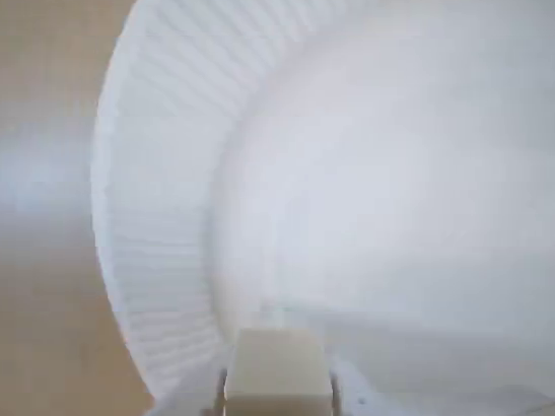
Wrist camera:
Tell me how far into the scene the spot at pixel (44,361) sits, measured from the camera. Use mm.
155mm
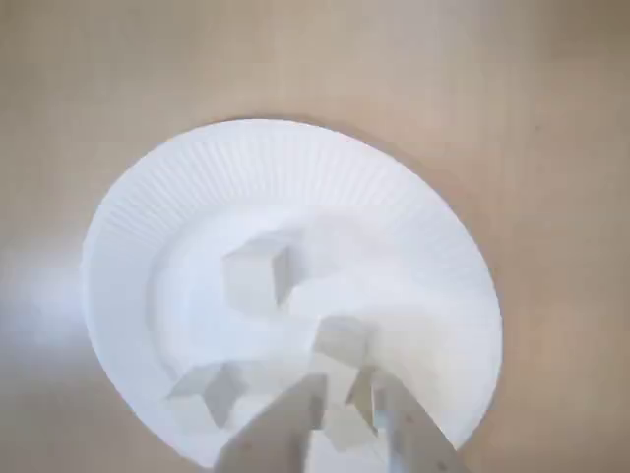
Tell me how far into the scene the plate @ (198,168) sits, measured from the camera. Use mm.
144mm
